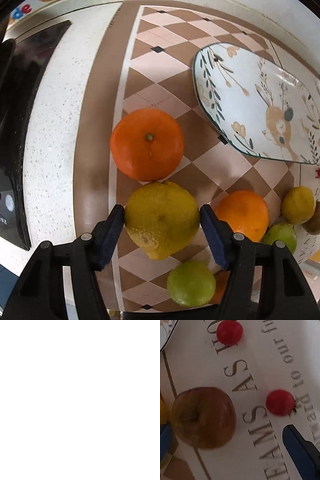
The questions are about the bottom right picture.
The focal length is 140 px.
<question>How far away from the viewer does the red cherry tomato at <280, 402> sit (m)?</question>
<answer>~0.137m</answer>
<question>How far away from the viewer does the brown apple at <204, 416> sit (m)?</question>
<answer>~0.121m</answer>
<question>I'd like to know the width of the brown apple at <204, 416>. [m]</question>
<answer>~0.062m</answer>
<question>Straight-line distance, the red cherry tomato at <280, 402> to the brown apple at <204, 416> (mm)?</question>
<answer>~75mm</answer>
